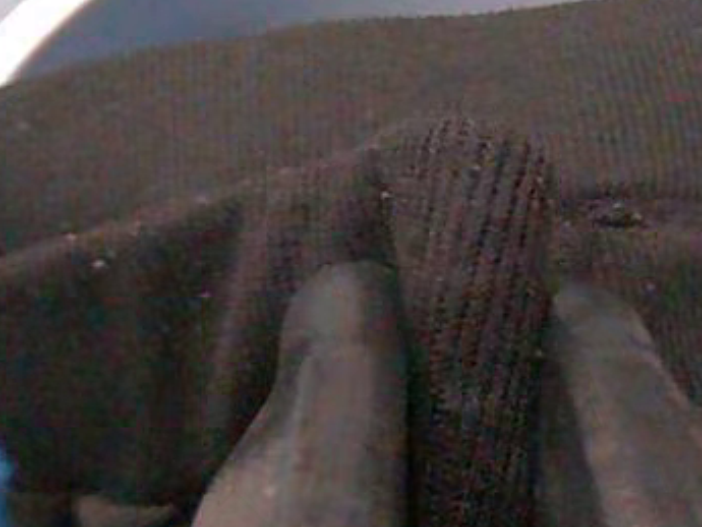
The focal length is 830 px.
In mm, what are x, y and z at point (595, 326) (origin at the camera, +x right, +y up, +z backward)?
(22, -6, -73)

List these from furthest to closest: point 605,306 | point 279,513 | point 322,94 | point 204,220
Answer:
point 322,94 → point 204,220 → point 605,306 → point 279,513

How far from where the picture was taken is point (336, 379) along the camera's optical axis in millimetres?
63

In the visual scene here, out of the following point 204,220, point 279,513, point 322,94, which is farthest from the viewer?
point 322,94

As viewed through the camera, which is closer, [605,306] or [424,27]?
[605,306]

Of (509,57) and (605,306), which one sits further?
(509,57)

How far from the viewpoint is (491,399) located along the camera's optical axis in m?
0.07

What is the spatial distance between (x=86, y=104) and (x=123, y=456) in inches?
2.26

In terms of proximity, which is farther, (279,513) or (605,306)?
(605,306)

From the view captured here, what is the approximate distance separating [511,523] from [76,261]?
0.06 meters

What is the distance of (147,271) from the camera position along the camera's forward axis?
0.10m

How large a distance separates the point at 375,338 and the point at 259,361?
0.04 metres

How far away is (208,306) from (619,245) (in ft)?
0.17

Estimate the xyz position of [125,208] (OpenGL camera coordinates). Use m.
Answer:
(-0.034, 0.008, -0.126)

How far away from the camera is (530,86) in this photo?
132 mm

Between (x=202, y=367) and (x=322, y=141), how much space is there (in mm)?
43

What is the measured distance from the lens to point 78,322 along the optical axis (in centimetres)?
10.8

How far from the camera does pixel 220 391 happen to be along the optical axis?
0.10 meters

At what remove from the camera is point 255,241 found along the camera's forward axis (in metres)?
0.10

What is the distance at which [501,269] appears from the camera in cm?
7.5

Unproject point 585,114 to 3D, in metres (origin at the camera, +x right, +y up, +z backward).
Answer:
(0.037, 0.023, -0.126)

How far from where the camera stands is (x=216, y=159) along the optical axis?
0.13m
